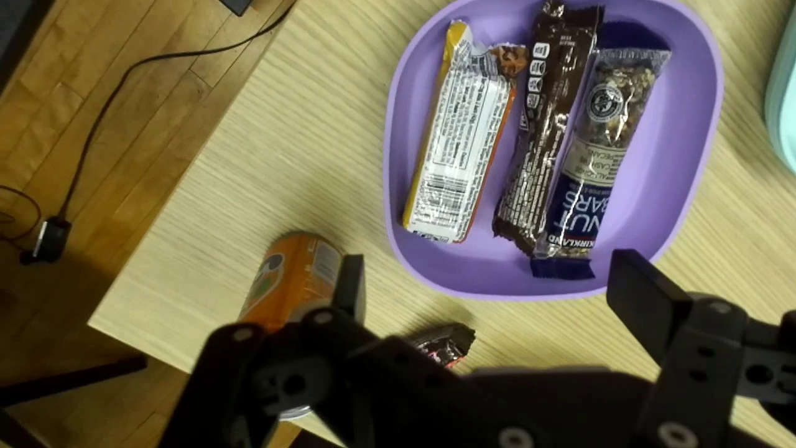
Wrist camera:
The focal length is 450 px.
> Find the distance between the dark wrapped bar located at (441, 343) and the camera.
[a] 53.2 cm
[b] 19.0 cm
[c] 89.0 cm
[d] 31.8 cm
d
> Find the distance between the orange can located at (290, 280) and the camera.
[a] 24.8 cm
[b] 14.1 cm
a
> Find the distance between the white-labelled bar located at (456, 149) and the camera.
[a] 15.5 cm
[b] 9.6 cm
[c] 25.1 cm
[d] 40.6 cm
c
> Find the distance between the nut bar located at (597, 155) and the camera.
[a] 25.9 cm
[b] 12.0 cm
a
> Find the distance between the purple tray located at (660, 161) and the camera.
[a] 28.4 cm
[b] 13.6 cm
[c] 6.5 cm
a
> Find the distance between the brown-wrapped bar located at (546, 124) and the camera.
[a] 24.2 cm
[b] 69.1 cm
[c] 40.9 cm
a
